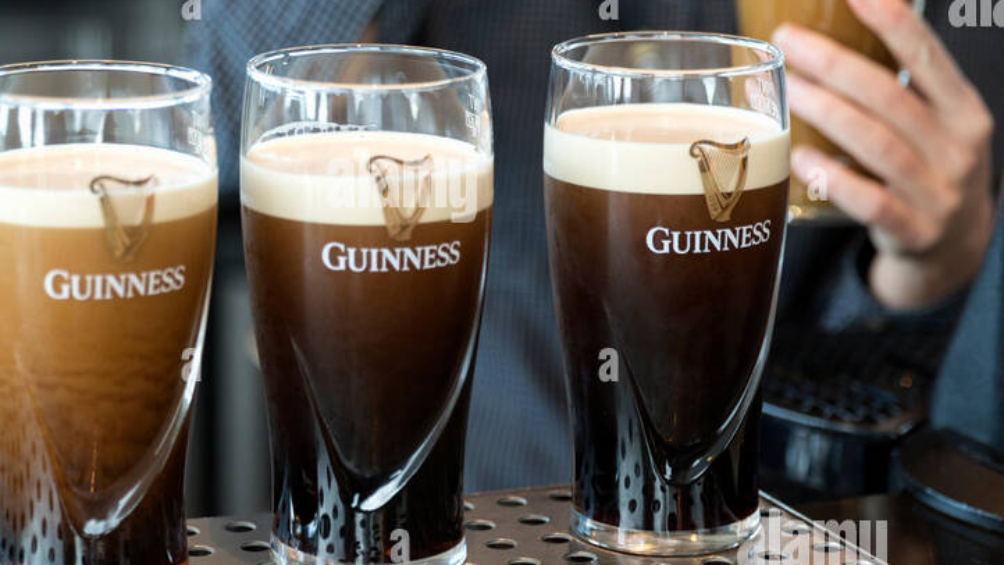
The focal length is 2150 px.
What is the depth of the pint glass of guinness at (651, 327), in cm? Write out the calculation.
Endpoints: (664, 32), (664, 553)
Actual size ≈ 21.3 cm
Apparent size = 553 - 32 = 521 px
Depth = focal length * actual size / apparent size = 2150 * 21.3 / 521 = 87.9 cm
